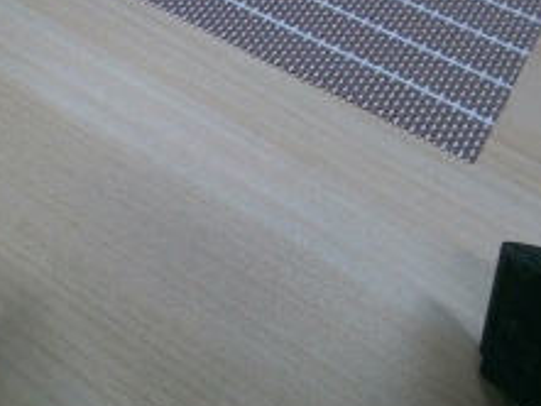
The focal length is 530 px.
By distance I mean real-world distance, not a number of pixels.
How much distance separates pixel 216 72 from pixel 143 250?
49 millimetres

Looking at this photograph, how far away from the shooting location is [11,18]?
0.13m

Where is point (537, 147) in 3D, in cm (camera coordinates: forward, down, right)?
(13.0, -1.2, 5.8)

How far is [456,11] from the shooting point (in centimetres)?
14.8

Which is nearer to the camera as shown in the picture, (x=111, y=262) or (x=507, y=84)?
(x=111, y=262)

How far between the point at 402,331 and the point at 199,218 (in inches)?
1.75

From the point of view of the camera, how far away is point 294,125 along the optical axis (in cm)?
12.3

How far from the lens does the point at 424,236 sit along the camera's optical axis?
11.5cm

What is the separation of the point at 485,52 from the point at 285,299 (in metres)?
0.08

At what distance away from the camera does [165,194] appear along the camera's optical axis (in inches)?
4.35

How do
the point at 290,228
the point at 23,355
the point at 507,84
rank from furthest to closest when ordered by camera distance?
the point at 507,84 → the point at 290,228 → the point at 23,355

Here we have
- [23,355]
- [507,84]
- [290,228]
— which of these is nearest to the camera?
[23,355]

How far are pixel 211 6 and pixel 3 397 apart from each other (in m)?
0.10

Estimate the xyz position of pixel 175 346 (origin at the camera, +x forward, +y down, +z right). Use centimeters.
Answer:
(9.6, 2.7, -1.8)

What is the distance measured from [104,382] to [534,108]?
11.3cm

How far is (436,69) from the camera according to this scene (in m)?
0.14

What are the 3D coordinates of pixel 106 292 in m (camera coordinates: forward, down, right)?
(0.099, 0.017, -0.032)

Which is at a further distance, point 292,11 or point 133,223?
point 292,11

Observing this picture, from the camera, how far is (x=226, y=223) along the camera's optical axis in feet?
0.36

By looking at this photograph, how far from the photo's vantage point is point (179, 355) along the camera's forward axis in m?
0.10

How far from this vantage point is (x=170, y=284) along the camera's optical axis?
0.10 meters

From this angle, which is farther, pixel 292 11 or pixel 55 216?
pixel 292 11
